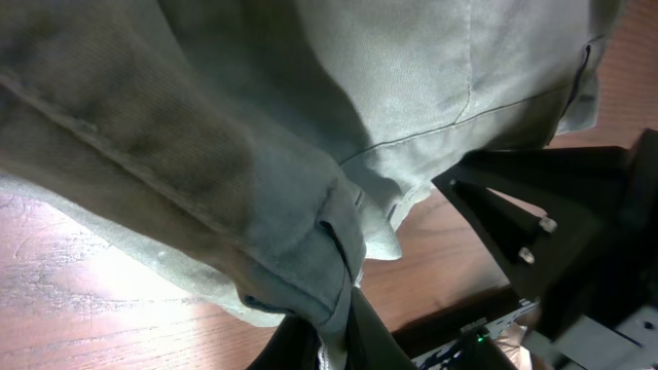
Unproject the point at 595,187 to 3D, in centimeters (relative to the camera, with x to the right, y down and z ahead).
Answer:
(9.5, 0.1, 11.9)

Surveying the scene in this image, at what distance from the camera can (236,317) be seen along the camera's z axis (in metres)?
0.189

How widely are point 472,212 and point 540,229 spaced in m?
0.031

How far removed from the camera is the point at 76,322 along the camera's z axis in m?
0.142

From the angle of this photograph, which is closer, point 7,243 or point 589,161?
point 7,243

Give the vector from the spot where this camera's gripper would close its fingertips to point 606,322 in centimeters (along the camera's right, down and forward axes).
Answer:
(8.8, 1.0, 1.0)

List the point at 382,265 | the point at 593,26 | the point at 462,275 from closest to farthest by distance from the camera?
1. the point at 593,26
2. the point at 382,265
3. the point at 462,275

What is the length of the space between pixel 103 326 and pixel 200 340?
0.056 m

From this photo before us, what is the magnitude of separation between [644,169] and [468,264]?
0.713 feet

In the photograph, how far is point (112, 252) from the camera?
130 millimetres

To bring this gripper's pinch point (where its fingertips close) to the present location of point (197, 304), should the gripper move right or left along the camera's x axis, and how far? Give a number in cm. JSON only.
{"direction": "left", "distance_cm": 6.8}

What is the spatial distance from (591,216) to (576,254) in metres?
0.018

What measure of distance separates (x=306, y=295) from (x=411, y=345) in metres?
0.308

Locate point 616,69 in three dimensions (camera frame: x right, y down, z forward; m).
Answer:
(0.195, -0.080, 0.227)

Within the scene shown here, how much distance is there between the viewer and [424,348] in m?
0.338

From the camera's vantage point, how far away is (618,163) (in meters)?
0.125

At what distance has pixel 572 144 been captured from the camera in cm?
26.4

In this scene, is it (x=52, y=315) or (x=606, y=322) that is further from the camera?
(x=52, y=315)

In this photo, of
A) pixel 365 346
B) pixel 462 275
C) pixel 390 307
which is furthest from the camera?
pixel 462 275

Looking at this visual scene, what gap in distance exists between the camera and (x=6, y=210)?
10.3 centimetres

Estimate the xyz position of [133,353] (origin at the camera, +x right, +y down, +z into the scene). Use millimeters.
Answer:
(-103, 87, 171)

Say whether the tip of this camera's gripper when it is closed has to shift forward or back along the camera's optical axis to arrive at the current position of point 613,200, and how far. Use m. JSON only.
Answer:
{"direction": "forward", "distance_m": 0.019}

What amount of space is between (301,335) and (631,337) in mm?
105

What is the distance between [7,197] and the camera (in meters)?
0.102

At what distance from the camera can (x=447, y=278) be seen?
0.316 meters

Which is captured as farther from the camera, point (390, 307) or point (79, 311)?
point (390, 307)

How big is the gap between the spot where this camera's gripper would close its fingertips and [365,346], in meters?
0.034
